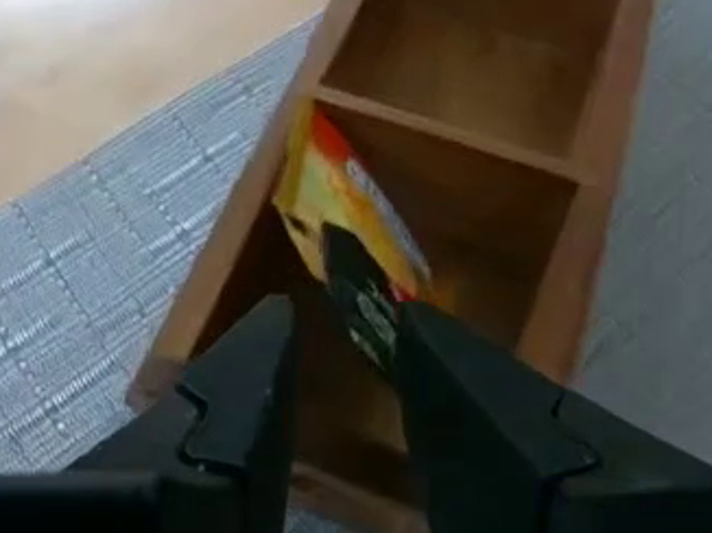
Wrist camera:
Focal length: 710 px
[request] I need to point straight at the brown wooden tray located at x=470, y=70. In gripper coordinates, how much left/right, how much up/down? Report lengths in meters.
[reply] 0.045 to the right, then 0.021 up
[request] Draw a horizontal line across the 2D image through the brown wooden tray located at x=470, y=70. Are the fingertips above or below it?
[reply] below
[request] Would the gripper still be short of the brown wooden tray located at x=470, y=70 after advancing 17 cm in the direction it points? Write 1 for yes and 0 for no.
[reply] 0
